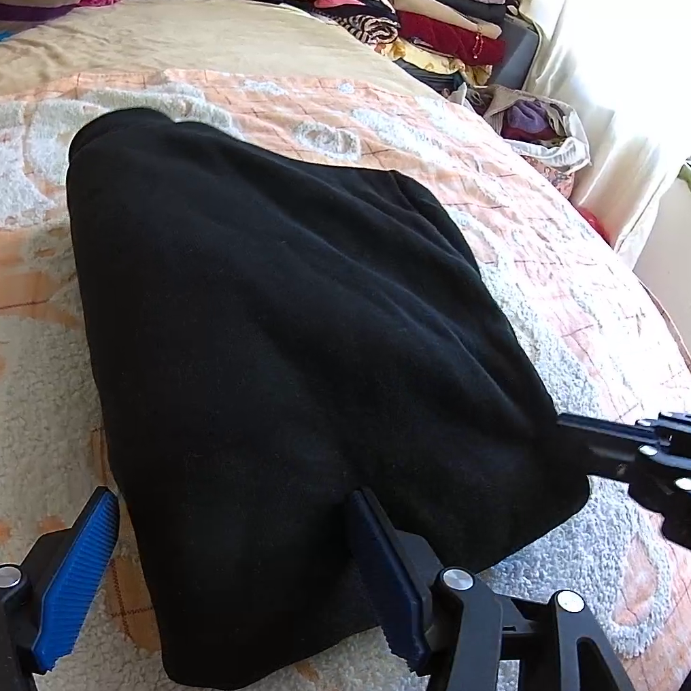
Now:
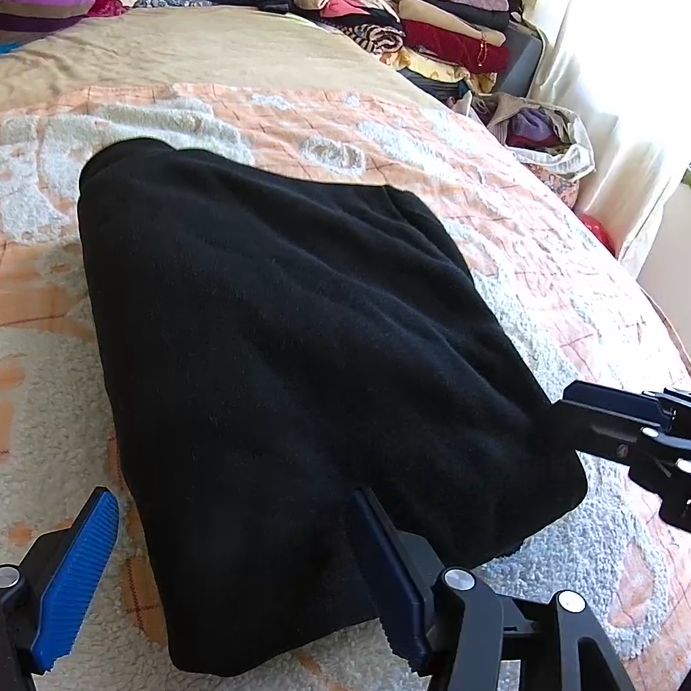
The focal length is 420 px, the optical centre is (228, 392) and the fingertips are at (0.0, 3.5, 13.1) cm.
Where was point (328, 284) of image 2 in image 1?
[341, 271]
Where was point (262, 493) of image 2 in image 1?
[255, 490]
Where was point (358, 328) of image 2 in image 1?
[374, 321]
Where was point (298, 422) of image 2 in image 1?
[306, 417]
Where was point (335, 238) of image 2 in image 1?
[345, 223]
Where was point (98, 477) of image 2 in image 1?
[81, 471]
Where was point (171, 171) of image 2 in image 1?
[170, 142]
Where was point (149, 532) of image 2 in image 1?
[140, 532]
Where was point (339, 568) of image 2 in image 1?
[340, 574]
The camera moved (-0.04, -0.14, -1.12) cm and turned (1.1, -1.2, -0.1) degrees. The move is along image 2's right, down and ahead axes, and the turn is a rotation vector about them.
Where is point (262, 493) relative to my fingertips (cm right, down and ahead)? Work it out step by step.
In image 1: (255, 490)
Lens distortion: small
Without the rotation = (255, 490) rotated by (-1.1, 1.2, 0.1) degrees = (264, 499)
Shift in y = 499 - 493 = 6 px, too small to triangulate
Depth ~ 12.0 cm
Right of the camera = (x - centre x) * depth / focal length = (262 - 228) * 12.0 / 420 = 1.0 cm
Down from the camera = (y - centre y) * depth / focal length = (493 - 392) * 12.0 / 420 = 2.9 cm
From the fingertips = (right, down, depth) - fingertips = (1.0, 2.9, 12.0) - (0.0, 3.5, 13.1) = (1.0, -0.6, -1.1) cm
Is that point where the fingertips would close? yes
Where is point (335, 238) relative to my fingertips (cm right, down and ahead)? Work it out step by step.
In image 1: (345, 223)
Lens distortion: too large to triangulate
Depth ~ 16.8 cm
Right of the camera ~ 4.6 cm
Down from the camera ~ -6.7 cm
From the fingertips = (right, down, depth) - fingertips = (4.6, -6.7, 16.8) - (0.0, 3.5, 13.1) = (4.6, -10.2, 3.7) cm
Is that point where the fingertips would close? no
